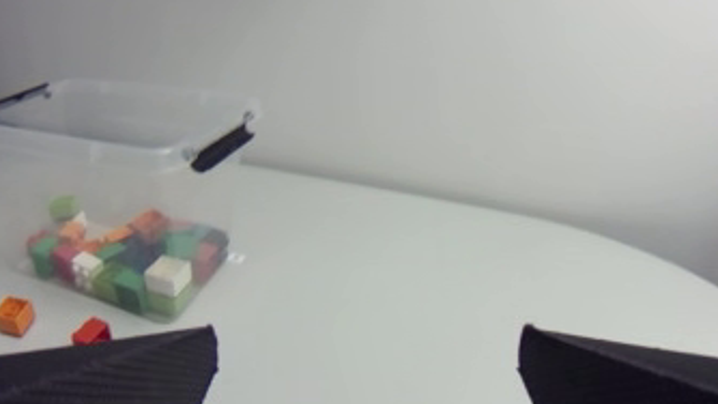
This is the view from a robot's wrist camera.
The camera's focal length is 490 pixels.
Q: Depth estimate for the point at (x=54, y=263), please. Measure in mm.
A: 438 mm
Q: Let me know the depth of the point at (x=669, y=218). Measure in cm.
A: 69.6 cm
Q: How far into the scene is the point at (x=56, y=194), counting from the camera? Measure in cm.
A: 38.4 cm
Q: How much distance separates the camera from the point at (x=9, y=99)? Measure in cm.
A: 43.1 cm
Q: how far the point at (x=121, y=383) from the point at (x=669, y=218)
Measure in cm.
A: 83.6 cm
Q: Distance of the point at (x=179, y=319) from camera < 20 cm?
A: No
